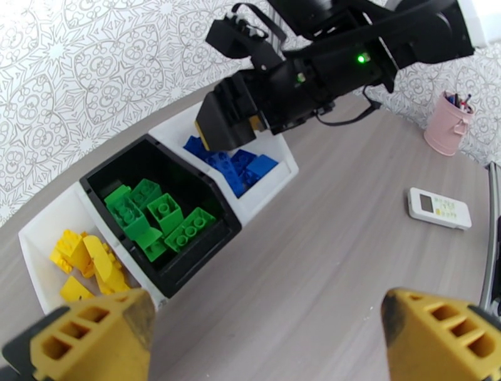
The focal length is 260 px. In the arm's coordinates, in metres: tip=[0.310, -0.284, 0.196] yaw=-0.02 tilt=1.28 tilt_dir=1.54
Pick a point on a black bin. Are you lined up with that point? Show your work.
Black bin: at (200, 247)
Where the gripper would land if lowered vertically: (255, 361)
Gap right in the picture ≈ -0.059 m
Gap up in the picture ≈ 0.114 m
Picture right, in the arm's axes = (cos(yaw), sin(yaw)) = (cos(-0.02), sin(-0.02)) = (1.000, -0.020)
Picture up, in the arm's axes = (-sin(yaw), cos(yaw)) = (0.020, 1.000)
Move = gap right * picture right + gap up * picture up = -0.059 * (1.000, -0.020) + 0.114 * (0.020, 1.000) = (-0.057, 0.115) m
New position = tip + move = (0.310, -0.284) + (-0.057, 0.115) = (0.253, -0.169) m
Distance to move = sqrt((-0.057)^2 + 0.115^2) = 0.128 m
Lined up (within 0.02 m)? 0.128 >= 0.02, so no
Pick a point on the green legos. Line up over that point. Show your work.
Green legos: at (160, 217)
Where the gripper would land if lowered vertically: (255, 361)
Gap right in the picture ≈ -0.117 m
Gap up in the picture ≈ 0.157 m
Picture right, in the arm's axes = (cos(yaw), sin(yaw)) = (cos(-0.02), sin(-0.02)) = (1.000, -0.020)
Picture up, in the arm's axes = (-sin(yaw), cos(yaw)) = (0.020, 1.000)
Move = gap right * picture right + gap up * picture up = -0.117 * (1.000, -0.020) + 0.157 * (0.020, 1.000) = (-0.114, 0.159) m
New position = tip + move = (0.310, -0.284) + (-0.114, 0.159) = (0.196, -0.125) m
Distance to move = sqrt((-0.114)^2 + 0.159^2) = 0.196 m
Lined up before the move (within 0.02 m)? 0.196 >= 0.02, so no
